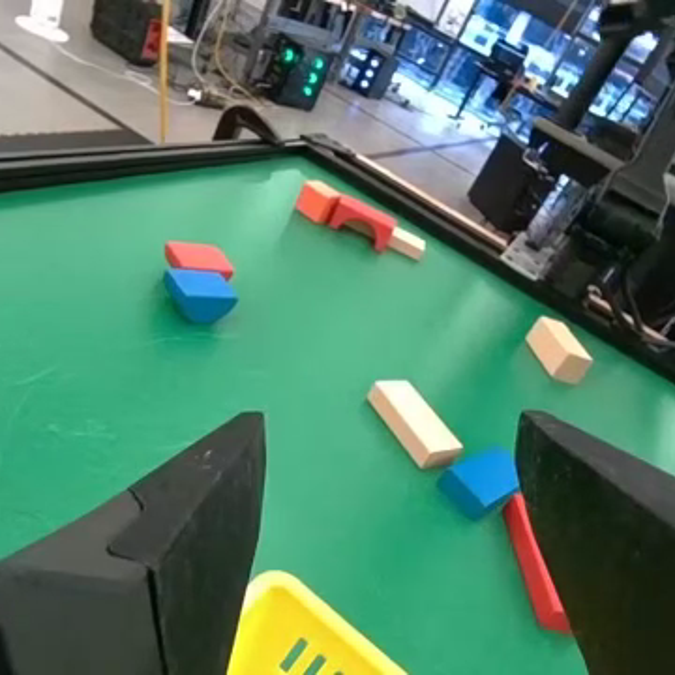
Q: The arm must reach the blue cube seen at column 477, row 484, starting from the red block seen at column 190, row 255; which direction across the image is that, right or left?
A: Right
Q: Suppose another picture is butted against this photo's left edge. Is the red block seen at column 190, row 255 nearer that shared border than the opposite edge?
A: Yes
Q: Sideways bump of the blue cube seen at column 477, row 484 with the gripper: leading edge is left or right, camera view?
A: Right
